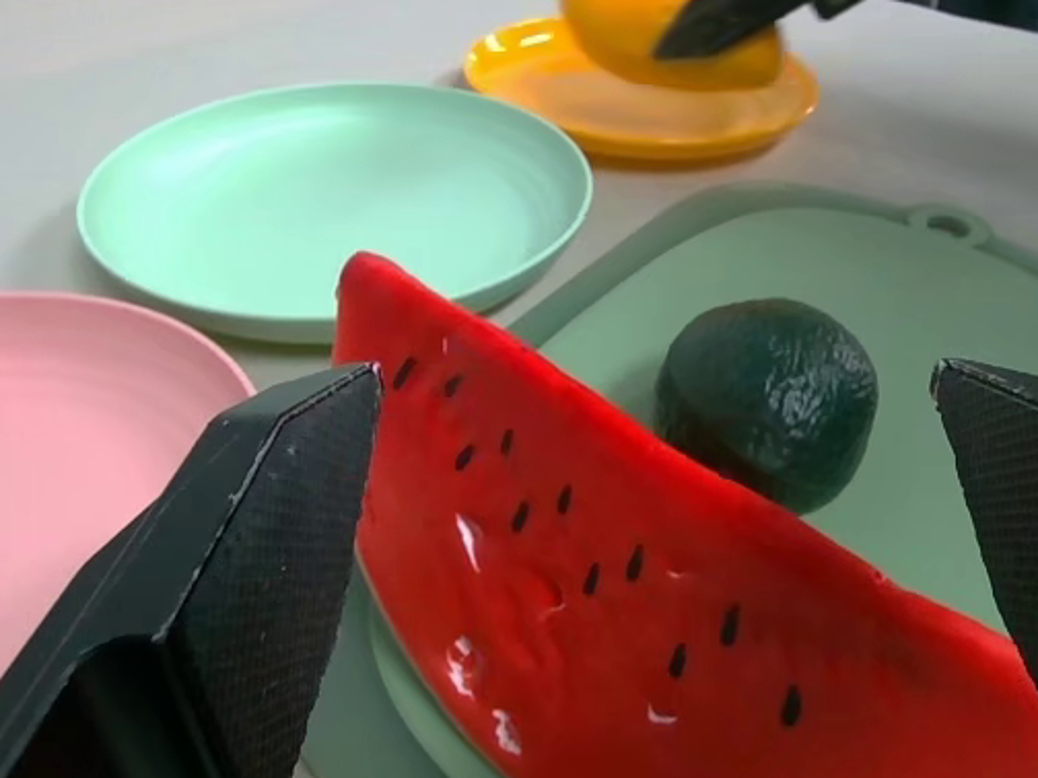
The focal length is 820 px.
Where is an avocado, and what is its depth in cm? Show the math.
Position in the image: (767, 392)
Endpoints: (674, 343), (866, 442)
Size in pixels = sqrt((866 - 674)^2 + (442 - 343)^2) = 216 px
Physical size ≈ 5.3 cm
Depth = focal length * physical size / size in pixels = 820 * 5.3 / 216 = 20.1 cm
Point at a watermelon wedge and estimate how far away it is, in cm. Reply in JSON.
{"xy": [639, 634], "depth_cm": 13.2}
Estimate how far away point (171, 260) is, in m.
0.30
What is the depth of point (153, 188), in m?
0.34
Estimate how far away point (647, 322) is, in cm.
28.4
